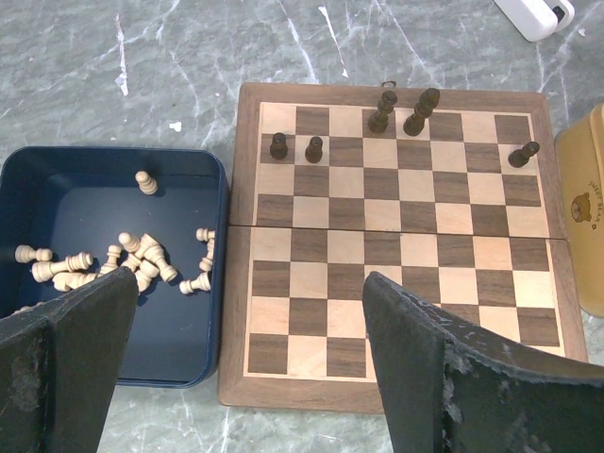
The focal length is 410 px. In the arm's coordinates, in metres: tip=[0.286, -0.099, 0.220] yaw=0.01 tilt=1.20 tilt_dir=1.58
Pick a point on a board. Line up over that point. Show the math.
Board: at (414, 208)
Spot straight below the gripper: (259, 323)
Error right in the picture ~ 0.133 m
Error up in the picture ~ 0.098 m
Picture right, in the arm's axes = (cos(yaw), sin(yaw)) = (cos(0.01), sin(0.01)) = (1.000, 0.010)
Picture up, in the arm's axes = (-sin(yaw), cos(yaw)) = (-0.010, 1.000)
Move = error right * picture right + error up * picture up = 0.133 * (1.000, 0.010) + 0.098 * (-0.010, 1.000) = (0.132, 0.099) m
Target = tip + move = (0.286, -0.099) + (0.132, 0.099) = (0.418, 0.000) m
Length of the move = sqrt(0.132**2 + 0.099**2) = 0.165 m
Lined up before moving (within 0.02 m)? 0.165 >= 0.02, so no
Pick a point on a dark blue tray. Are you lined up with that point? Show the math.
Dark blue tray: at (70, 200)
Spot straight below the gripper: (259, 323)
Error right in the picture ~ -0.181 m
Error up in the picture ~ 0.113 m
Picture right, in the arm's axes = (cos(yaw), sin(yaw)) = (cos(0.01), sin(0.01)) = (1.000, 0.010)
Picture up, in the arm's axes = (-sin(yaw), cos(yaw)) = (-0.010, 1.000)
Move = error right * picture right + error up * picture up = -0.181 * (1.000, 0.010) + 0.113 * (-0.010, 1.000) = (-0.182, 0.111) m
Target = tip + move = (0.286, -0.099) + (-0.182, 0.111) = (0.104, 0.012) m
Length of the move = sqrt((-0.182)**2 + 0.111**2) = 0.213 m
Lined up (within 0.02 m)? 0.213 >= 0.02, so no
